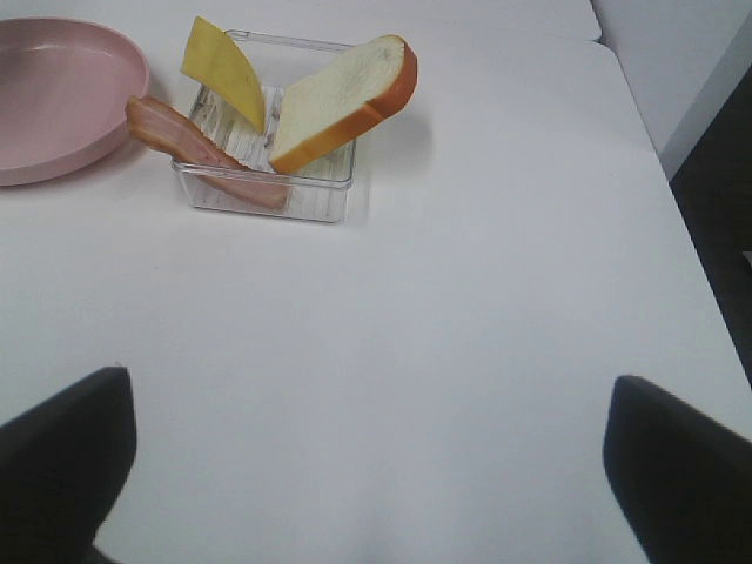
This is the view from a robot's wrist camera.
the yellow cheese slice at pixel column 215, row 61 forward distance from tips along the gripper's pointing direction: 41.9 centimetres
fingertips → the crust at pixel column 382, row 106: 34.0 centimetres
the yellow cheese slice at pixel column 215, row 61 lateral offset from jaws: 12.4 centimetres to the left
claw tip to the bread slice at pixel column 337, row 102 distance: 36.8 centimetres
EE-frame vertical error the yellow cheese slice at pixel column 215, row 61: 5.2 centimetres up
